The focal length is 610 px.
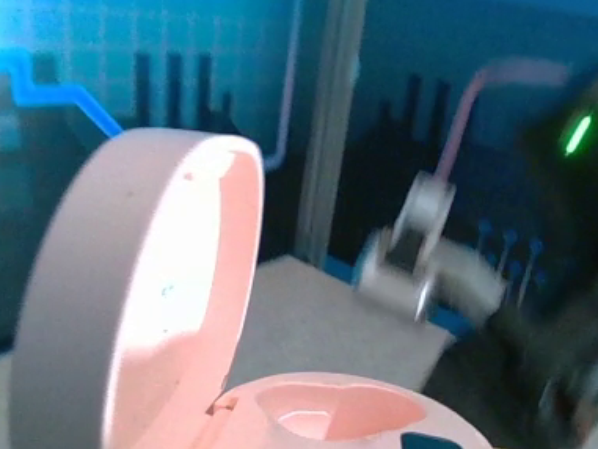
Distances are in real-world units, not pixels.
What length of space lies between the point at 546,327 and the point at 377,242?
86 mm

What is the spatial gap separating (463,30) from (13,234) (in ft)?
1.89

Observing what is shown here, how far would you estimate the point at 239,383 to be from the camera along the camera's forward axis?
2.070ft

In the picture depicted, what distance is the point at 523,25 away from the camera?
0.73 metres

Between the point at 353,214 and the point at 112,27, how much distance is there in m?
0.45

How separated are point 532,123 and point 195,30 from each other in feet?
1.77

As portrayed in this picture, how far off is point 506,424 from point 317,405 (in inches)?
7.09

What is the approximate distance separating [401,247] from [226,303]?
0.19 m

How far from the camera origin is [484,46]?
2.501 ft

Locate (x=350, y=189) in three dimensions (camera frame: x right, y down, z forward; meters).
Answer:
(0.080, -0.053, 0.940)

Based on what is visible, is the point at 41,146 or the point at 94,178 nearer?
the point at 94,178

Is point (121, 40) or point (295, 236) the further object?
point (295, 236)

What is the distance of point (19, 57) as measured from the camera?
0.59 metres

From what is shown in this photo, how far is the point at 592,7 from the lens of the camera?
0.67 meters

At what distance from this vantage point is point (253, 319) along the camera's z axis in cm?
75.9

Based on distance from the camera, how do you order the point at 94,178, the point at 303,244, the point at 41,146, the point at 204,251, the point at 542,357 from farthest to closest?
the point at 303,244, the point at 41,146, the point at 542,357, the point at 204,251, the point at 94,178

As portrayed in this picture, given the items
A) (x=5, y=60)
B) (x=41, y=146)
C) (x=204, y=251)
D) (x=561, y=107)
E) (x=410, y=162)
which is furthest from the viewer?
(x=410, y=162)

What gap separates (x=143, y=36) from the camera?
67.5 centimetres

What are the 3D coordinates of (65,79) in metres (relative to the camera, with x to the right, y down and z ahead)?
(-0.229, -0.142, 0.625)

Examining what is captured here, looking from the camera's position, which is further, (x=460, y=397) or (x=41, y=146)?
(x=41, y=146)

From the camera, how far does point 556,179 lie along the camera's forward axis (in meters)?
0.26

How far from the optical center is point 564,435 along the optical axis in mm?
232

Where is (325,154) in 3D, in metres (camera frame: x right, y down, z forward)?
(0.041, -0.104, 0.931)
